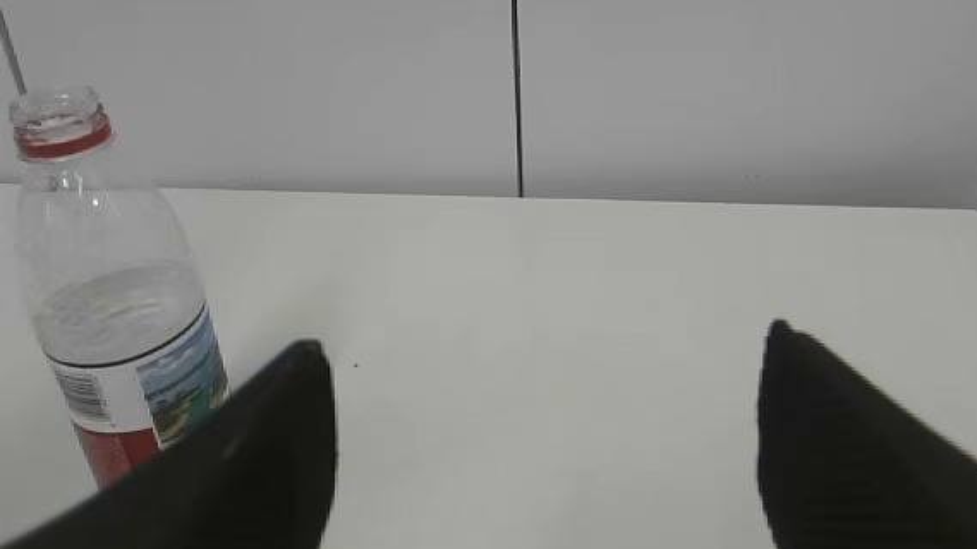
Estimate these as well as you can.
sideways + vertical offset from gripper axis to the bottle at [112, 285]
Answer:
0.165 metres to the left, then 0.089 metres down
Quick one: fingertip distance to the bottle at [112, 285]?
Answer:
0.270 metres
